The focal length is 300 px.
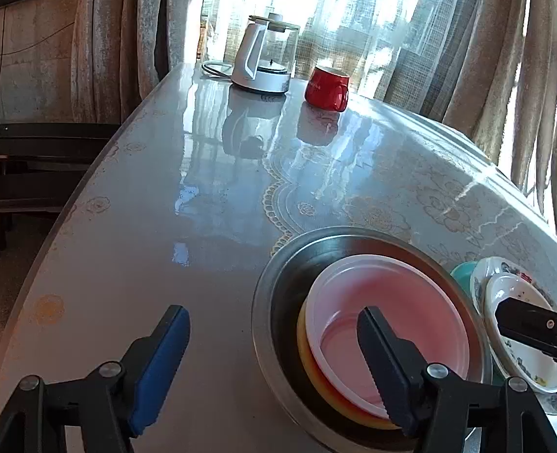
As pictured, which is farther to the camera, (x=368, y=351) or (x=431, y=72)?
(x=431, y=72)

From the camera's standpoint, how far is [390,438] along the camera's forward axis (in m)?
0.123

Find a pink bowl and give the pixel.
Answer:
[391, 318]

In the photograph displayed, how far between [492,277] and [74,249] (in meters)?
0.403

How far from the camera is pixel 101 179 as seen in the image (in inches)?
11.26

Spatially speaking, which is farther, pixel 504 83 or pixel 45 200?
pixel 504 83

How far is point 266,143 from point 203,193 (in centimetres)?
15.8

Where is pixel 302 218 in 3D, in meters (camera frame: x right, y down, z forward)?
(0.025, -0.008, 0.315)

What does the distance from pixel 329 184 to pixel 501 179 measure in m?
0.643

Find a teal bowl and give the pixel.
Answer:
(463, 274)

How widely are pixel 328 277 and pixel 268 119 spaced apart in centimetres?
38.6

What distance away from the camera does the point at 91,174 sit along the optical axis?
0.948 feet

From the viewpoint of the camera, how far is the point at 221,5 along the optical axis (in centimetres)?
80.0

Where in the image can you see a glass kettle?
[259,59]

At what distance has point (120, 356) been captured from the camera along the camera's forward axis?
164mm

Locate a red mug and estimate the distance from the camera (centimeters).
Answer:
(325,89), 57.8 centimeters

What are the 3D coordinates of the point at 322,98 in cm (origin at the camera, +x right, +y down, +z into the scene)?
(9.4, -27.1, 59.1)

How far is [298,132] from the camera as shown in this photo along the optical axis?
1.592ft

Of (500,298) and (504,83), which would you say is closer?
(500,298)

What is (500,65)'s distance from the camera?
80.7cm

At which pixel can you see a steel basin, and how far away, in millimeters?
(323, 244), 215 millimeters

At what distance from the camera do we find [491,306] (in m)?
0.223
